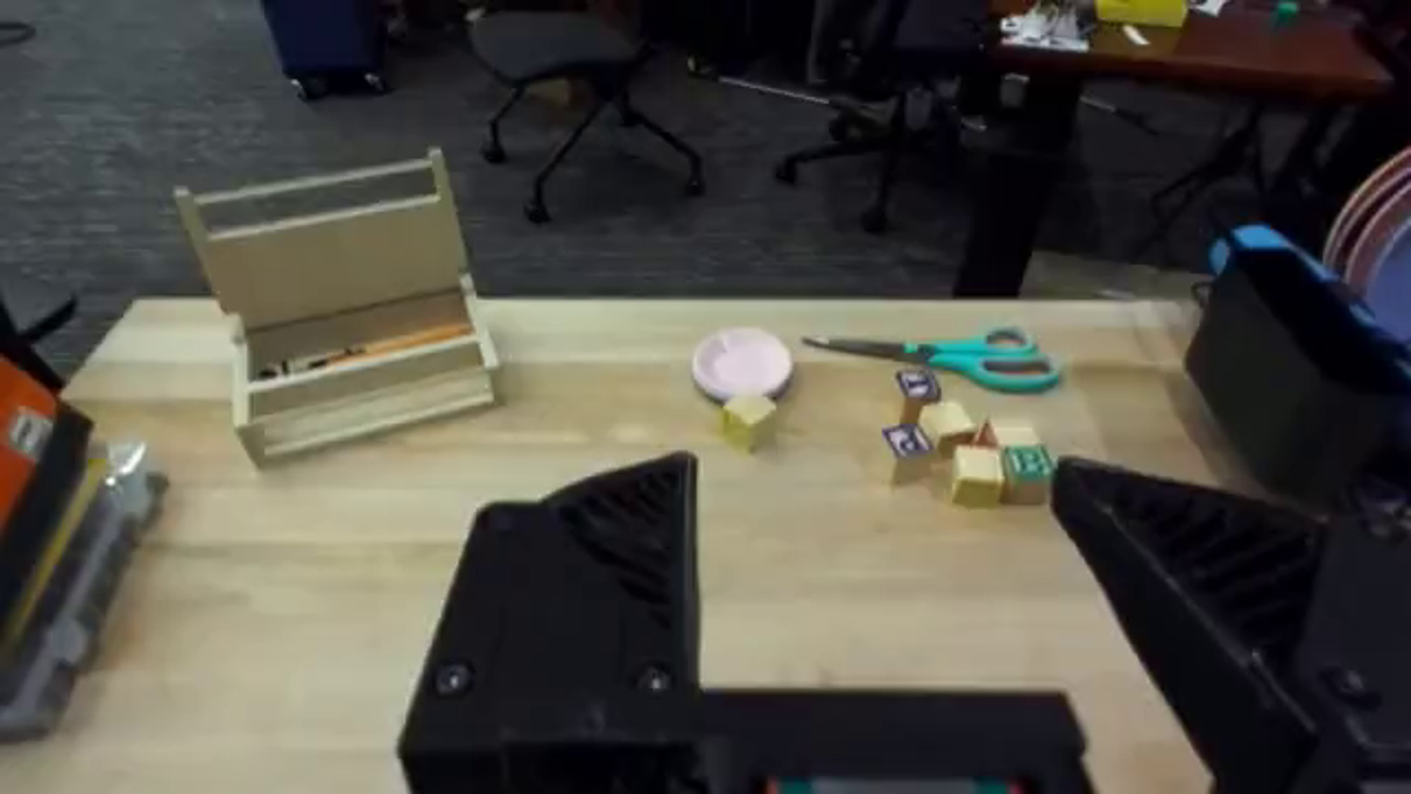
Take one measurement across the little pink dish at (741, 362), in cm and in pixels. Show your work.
True size ≈ 8.1 cm
Edges: (693, 365), (792, 365)
Size in the image = 792 - 693 = 99 px
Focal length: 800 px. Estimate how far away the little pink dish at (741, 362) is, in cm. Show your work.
Depth = focal length × true size / size in the image = 800 × 8.1 / 99 = 65.5 cm
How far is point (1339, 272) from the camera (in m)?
0.63
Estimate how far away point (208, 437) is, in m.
0.61
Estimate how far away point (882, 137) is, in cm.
268.8
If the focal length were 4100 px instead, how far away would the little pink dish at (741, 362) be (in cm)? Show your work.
Depth = focal length × true size / size in the image = 4100 × 8.1 / 99 = 335.5 cm
